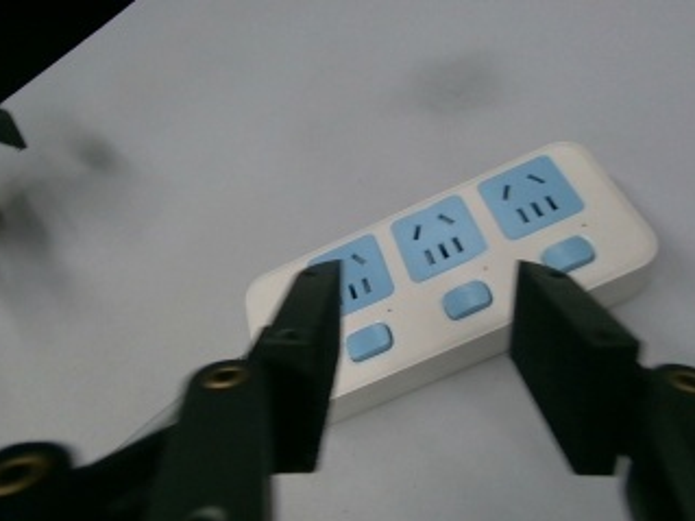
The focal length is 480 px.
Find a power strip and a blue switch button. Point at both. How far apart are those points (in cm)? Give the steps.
Power strip: at (543, 212), depth ≈ 19.4 cm
Blue switch button: at (469, 299), depth ≈ 18.3 cm
Gap across the image ≈ 4.8 cm
Depth gap = 19.4 - 18.3 = 1.1 cm
Total distance = √(gap across the image² + depth gap²) = √(4.8² + 1.1²) = 4.9 cm
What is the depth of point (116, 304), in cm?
28.6
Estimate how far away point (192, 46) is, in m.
0.418
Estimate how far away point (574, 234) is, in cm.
18.6
